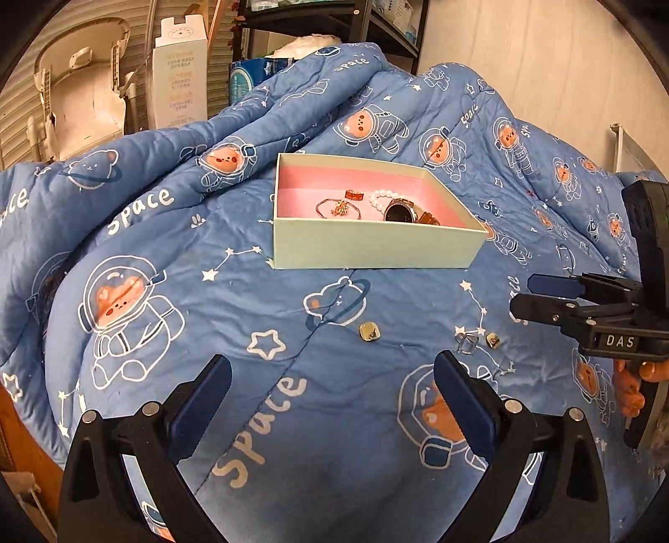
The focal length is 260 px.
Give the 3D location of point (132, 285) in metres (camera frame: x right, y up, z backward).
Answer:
(-0.151, -0.003, -0.149)

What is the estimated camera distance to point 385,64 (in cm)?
38.3

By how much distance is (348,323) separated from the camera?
0.580 feet

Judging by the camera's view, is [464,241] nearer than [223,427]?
No

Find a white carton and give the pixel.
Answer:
(180, 70)

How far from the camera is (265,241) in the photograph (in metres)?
0.23

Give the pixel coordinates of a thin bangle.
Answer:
(334,208)

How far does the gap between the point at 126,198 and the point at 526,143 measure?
2.335ft

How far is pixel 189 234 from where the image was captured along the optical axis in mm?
207

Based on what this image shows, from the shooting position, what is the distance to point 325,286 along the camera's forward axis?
0.20 metres

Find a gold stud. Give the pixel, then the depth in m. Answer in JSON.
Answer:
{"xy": [368, 333], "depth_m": 0.172}

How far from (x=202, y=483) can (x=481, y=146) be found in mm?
593

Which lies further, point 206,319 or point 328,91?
point 328,91

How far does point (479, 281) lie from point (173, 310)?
270 millimetres

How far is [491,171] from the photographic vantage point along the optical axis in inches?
16.11

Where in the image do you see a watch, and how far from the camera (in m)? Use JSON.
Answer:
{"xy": [399, 213], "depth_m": 0.255}

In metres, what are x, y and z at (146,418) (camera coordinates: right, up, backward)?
(-0.058, -0.042, -0.055)

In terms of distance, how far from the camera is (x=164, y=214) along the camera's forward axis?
0.20 meters

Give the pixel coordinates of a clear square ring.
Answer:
[466, 343]

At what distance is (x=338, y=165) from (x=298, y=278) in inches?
6.88

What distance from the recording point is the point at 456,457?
0.11 meters

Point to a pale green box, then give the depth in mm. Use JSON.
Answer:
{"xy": [368, 247], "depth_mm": 206}

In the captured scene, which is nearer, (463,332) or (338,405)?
(338,405)
